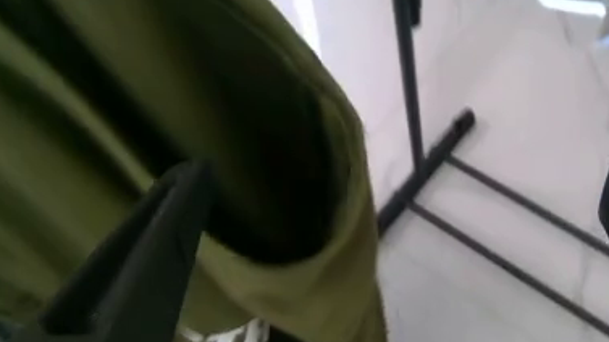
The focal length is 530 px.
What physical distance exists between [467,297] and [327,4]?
92.1 centimetres

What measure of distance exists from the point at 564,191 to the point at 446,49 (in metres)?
0.487

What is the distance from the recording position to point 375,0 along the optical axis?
147.4cm

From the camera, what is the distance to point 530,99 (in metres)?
1.199

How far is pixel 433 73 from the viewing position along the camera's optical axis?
1303 mm

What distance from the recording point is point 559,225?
102.6 cm

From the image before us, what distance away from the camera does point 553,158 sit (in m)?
1.110

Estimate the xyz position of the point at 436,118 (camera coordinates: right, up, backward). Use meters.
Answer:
(0.319, 0.126, -1.234)

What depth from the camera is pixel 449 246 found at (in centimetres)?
106.3

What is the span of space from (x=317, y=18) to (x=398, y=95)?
366 millimetres

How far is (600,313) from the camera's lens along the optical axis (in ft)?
3.030

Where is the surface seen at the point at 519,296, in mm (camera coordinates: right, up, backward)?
(421, -245, -977)

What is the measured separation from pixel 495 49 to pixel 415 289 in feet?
2.181

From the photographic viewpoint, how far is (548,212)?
104.5cm

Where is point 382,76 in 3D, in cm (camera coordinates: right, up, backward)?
(20.0, 24.1, -133.1)

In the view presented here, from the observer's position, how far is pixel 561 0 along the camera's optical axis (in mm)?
1314
